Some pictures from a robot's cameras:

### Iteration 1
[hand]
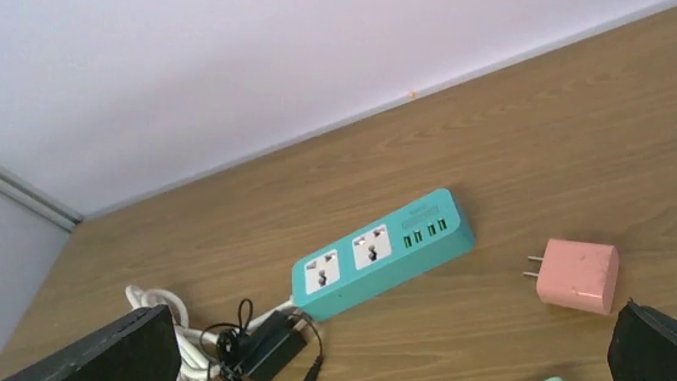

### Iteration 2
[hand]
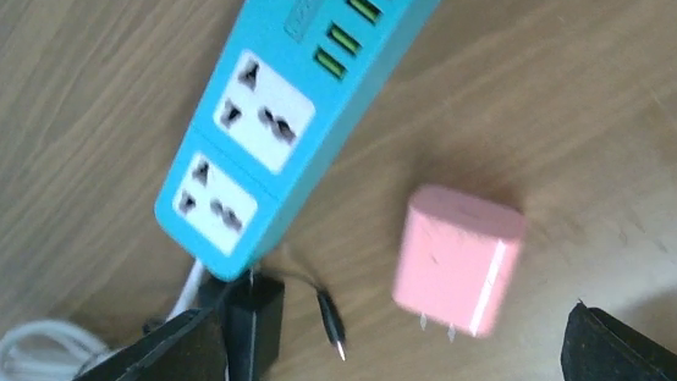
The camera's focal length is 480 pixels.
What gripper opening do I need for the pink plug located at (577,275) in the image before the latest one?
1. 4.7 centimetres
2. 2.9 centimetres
1.
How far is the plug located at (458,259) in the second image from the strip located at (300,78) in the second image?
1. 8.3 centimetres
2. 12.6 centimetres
1.
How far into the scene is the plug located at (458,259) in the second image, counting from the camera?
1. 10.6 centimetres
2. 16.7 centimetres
2.
